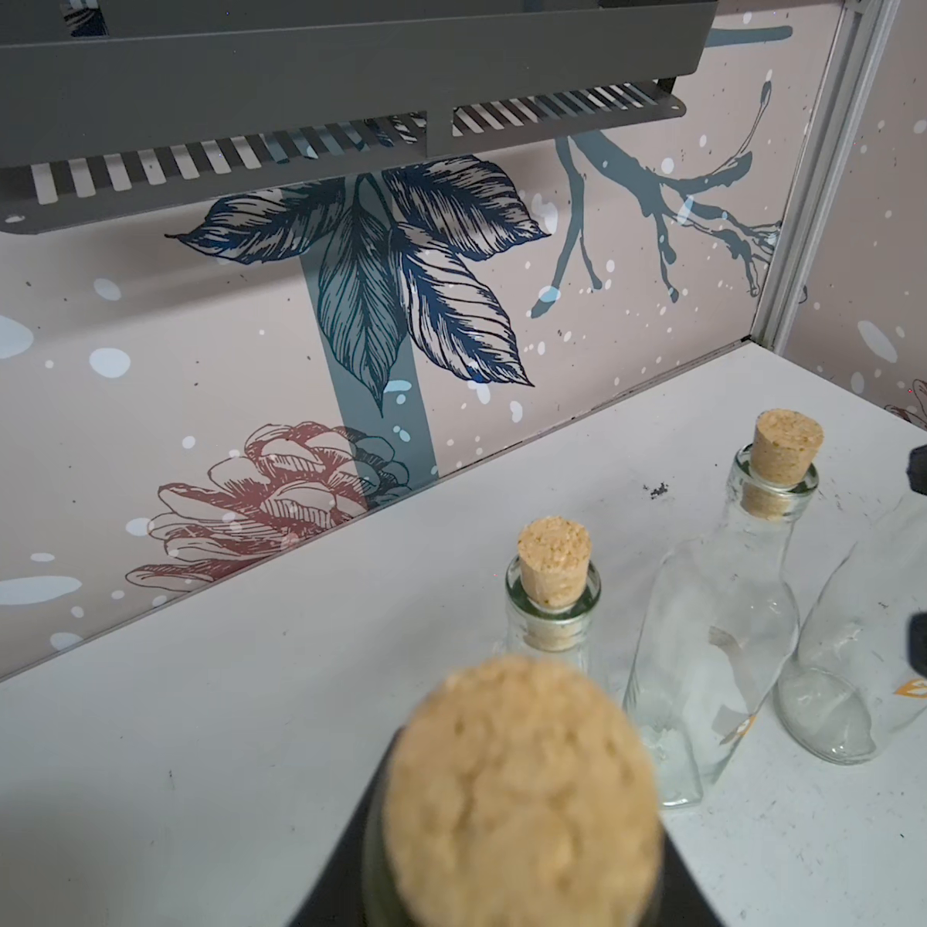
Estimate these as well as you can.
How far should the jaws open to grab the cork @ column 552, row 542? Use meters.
0.019m
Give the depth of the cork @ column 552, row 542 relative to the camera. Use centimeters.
15.3cm
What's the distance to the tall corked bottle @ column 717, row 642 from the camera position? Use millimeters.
227mm
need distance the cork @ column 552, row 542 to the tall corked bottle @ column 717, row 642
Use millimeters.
120mm
